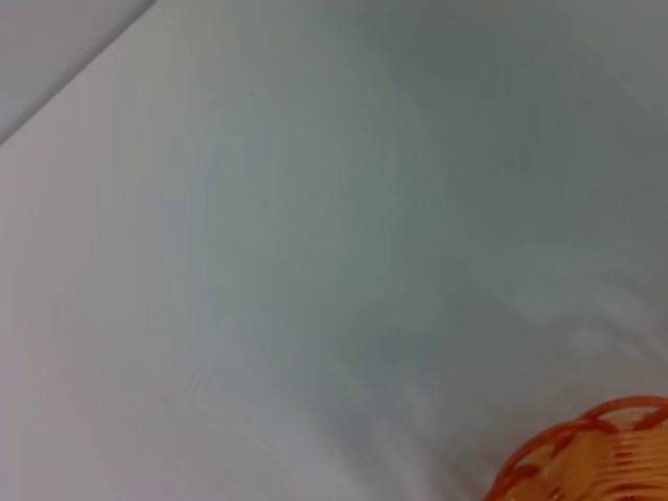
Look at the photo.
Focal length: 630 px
> Along the viewing direction, how far away is the spot at (619, 92)?
[1] 14 centimetres [2] 27 centimetres
2
> So how far is the spot at (136, 469) from the spot at (405, 104)?
[1] 10 centimetres [2] 19 centimetres
2
> Estimate the real-world distance between the spot at (319, 336) and the spot at (197, 429).
[1] 6 centimetres [2] 9 centimetres [3] 13 centimetres
1
> is the camera less than 10 centimetres away from the spot at (405, 104)
[1] Yes [2] No
2
> Q: distance between the spot at (449, 51) and the spot at (262, 327)?
[1] 23 centimetres [2] 15 centimetres [3] 10 centimetres [4] 6 centimetres
2
> Tell me the distance from the viewpoint to the spot at (262, 327).
[1] 86 centimetres [2] 47 centimetres [3] 26 centimetres
3
